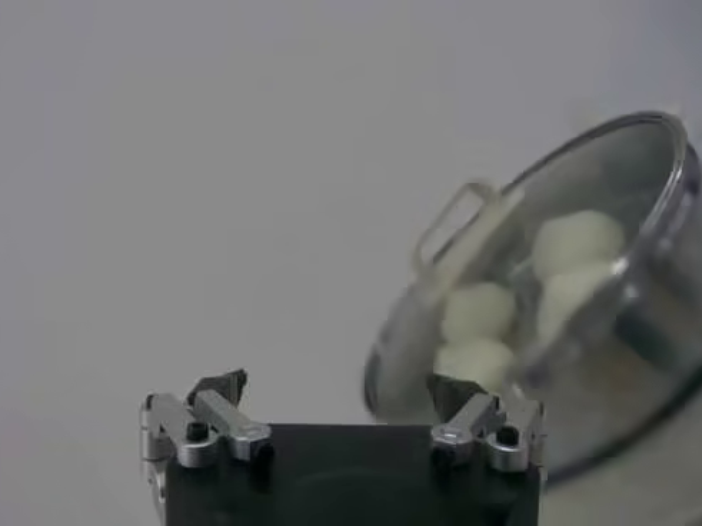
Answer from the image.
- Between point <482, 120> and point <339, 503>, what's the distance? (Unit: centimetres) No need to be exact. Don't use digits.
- Sixty centimetres
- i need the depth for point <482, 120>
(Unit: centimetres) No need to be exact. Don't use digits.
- Sixty-four centimetres
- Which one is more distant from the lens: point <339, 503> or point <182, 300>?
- Point <182, 300>
